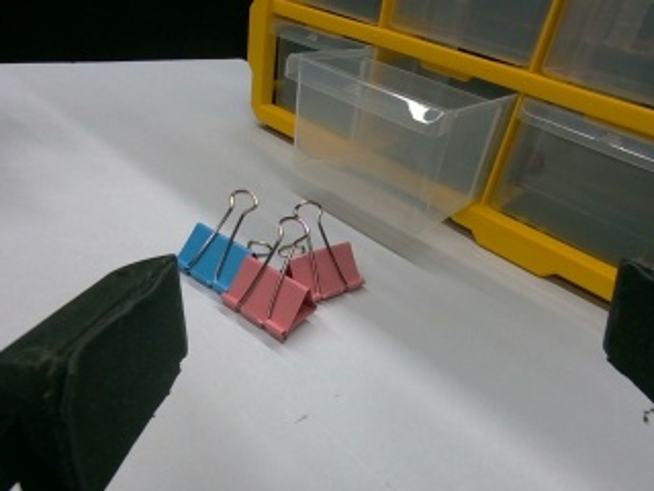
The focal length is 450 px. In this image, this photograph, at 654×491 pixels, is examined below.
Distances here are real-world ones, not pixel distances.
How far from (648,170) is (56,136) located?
0.423m

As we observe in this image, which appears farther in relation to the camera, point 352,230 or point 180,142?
point 180,142

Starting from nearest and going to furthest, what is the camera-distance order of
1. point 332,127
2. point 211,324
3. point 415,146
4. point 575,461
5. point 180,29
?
1. point 575,461
2. point 211,324
3. point 415,146
4. point 332,127
5. point 180,29

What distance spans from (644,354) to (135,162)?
1.162ft

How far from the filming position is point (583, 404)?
0.681 ft

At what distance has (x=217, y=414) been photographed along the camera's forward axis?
17.9cm

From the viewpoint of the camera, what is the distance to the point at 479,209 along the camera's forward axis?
31.3 cm

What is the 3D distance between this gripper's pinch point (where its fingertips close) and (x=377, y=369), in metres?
0.112

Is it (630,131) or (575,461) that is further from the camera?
(630,131)

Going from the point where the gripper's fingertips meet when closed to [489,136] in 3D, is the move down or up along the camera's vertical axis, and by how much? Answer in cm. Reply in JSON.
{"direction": "up", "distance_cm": 7.4}

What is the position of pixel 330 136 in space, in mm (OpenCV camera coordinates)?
(2, -71, 287)

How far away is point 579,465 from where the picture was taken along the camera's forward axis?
0.589ft

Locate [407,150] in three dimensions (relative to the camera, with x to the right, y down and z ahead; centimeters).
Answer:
(4.6, -5.4, 24.9)

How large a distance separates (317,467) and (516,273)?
0.643 feet

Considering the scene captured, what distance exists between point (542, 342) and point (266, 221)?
188 millimetres

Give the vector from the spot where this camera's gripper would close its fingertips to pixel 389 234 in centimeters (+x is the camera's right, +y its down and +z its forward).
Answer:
(2.8, -1.4, 20.4)

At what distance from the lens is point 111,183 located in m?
0.320

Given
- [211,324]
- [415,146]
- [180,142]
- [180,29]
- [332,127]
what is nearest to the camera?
[211,324]

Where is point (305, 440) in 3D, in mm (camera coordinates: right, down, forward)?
(-8, 76, 174)

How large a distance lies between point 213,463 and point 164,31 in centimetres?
64.4

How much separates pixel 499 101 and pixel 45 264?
0.872 ft

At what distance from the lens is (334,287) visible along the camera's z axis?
0.248 meters

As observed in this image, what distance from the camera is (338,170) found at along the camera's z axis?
29.4 centimetres

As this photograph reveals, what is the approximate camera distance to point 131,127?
1.337 ft

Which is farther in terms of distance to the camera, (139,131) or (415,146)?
(139,131)

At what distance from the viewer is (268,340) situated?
0.708 feet

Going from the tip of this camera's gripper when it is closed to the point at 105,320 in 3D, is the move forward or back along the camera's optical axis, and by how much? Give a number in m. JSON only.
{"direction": "back", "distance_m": 0.045}
